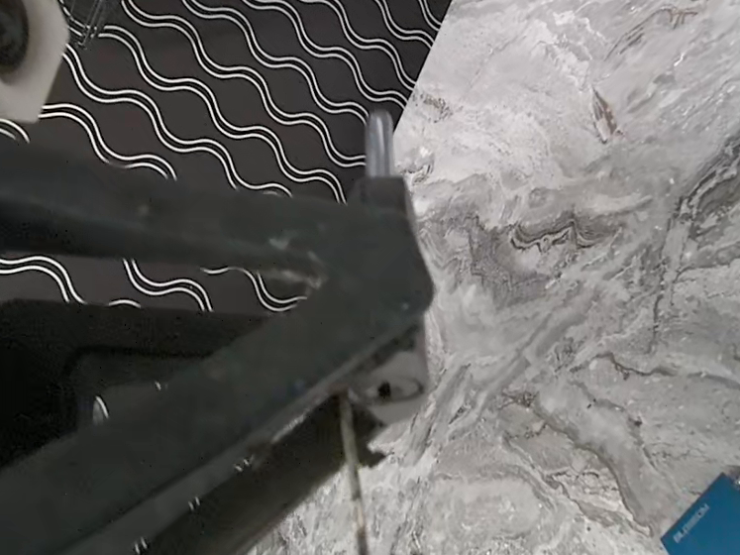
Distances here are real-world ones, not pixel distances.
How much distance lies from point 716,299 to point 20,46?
28.1cm

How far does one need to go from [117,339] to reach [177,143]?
1.793 ft

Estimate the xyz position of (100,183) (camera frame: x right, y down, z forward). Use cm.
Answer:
(-3.6, -1.2, 8.8)

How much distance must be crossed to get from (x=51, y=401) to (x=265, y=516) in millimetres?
42

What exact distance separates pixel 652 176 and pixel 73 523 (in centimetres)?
35.0

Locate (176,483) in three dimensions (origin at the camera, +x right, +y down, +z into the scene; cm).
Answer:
(-2.1, 2.1, 7.5)

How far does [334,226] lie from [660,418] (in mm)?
248

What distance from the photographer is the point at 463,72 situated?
1.984 feet

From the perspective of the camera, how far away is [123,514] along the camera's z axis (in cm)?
7.1

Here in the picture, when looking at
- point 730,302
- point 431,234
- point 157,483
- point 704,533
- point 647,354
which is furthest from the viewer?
point 431,234

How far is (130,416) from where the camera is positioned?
0.075m

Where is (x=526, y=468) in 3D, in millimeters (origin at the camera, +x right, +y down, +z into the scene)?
(80, 90, 344)

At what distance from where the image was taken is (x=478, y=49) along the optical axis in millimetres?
603

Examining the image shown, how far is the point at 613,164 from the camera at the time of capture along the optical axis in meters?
0.387

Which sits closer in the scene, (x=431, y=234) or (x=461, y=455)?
(x=461, y=455)

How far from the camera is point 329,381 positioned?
0.086 m

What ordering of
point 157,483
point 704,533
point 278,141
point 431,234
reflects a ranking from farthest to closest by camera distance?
point 278,141 → point 431,234 → point 704,533 → point 157,483

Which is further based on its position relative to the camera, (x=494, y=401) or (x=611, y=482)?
(x=494, y=401)

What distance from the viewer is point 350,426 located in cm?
11.7

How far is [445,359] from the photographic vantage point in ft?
1.445

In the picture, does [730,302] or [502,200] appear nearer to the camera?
[730,302]

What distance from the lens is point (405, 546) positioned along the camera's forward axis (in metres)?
0.393
